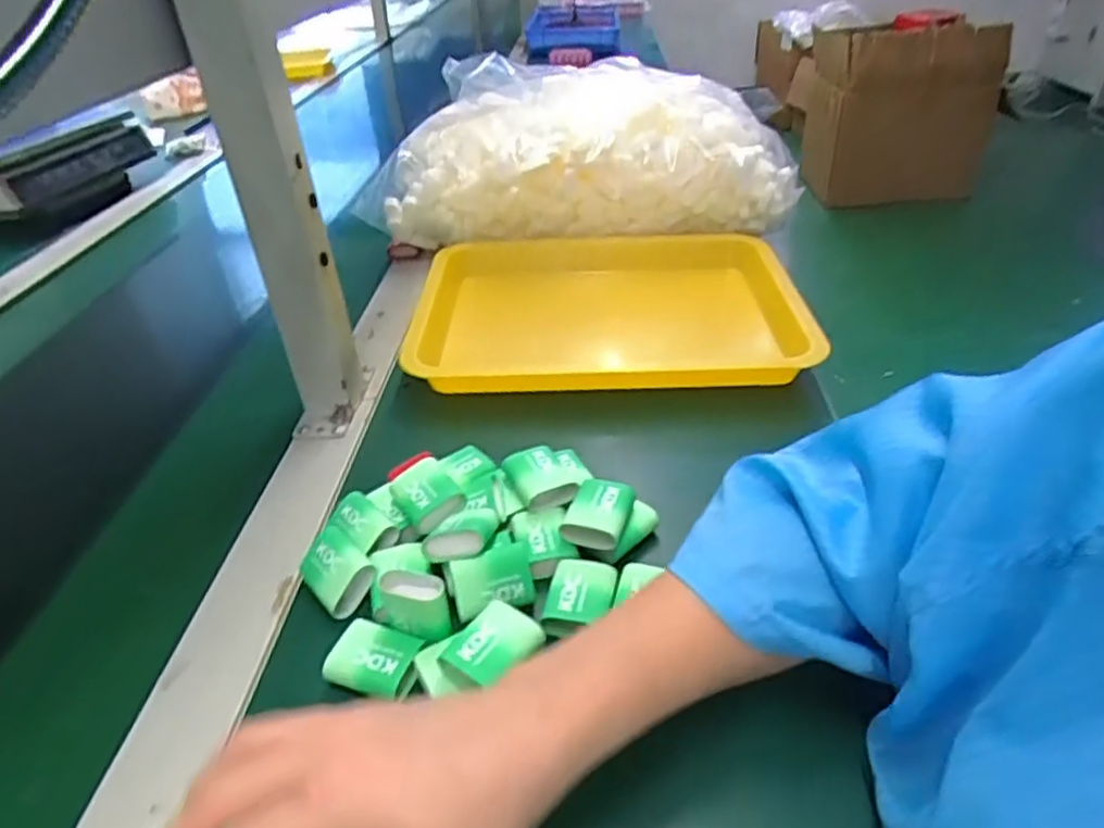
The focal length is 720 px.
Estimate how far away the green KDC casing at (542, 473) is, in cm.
45.3
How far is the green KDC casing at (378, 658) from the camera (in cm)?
36.3
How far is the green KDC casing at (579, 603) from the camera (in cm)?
39.3
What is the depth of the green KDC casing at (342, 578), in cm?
40.7
